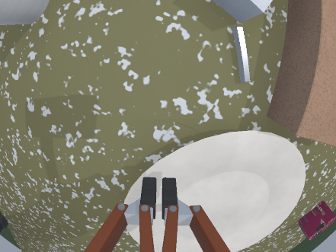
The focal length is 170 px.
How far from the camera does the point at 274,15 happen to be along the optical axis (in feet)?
0.329

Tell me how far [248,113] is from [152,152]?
9.3 cm

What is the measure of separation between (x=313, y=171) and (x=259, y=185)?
0.337ft

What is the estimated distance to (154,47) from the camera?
0.114 meters

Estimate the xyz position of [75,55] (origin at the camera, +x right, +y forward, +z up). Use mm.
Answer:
(-76, 113, 59)

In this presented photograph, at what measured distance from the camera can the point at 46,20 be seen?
98 millimetres

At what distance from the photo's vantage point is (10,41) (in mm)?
99

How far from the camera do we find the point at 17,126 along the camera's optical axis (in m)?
0.134

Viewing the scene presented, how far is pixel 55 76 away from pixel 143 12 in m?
0.092

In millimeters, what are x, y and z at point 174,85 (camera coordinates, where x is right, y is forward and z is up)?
(5, 124, 32)

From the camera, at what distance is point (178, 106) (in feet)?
0.429

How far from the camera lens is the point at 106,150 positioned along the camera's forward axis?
0.475ft

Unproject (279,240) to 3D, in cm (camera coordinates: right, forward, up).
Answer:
(24.0, 23.3, -23.8)

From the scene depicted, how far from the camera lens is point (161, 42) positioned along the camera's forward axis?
112 mm

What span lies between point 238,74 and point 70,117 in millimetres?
150

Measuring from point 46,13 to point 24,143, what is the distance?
0.144 meters

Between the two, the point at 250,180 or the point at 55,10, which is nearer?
the point at 55,10

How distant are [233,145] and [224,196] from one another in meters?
0.071

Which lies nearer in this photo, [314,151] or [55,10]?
[55,10]

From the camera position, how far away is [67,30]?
0.342 ft
